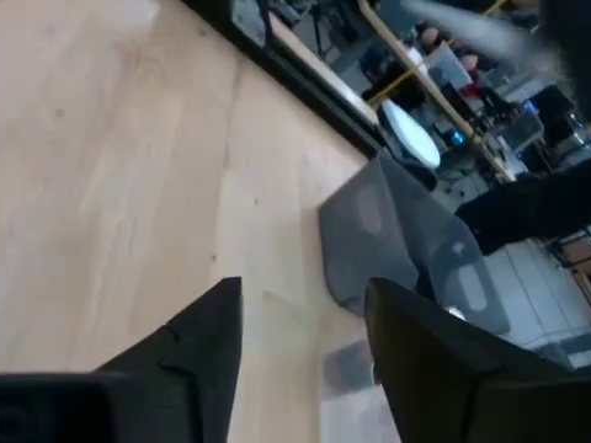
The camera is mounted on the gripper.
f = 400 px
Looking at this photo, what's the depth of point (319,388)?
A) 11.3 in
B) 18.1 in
A)

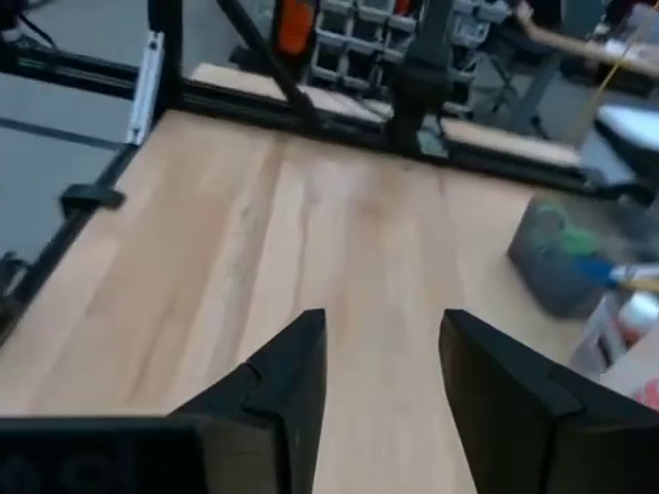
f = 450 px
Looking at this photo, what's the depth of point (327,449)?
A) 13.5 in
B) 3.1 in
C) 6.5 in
A)

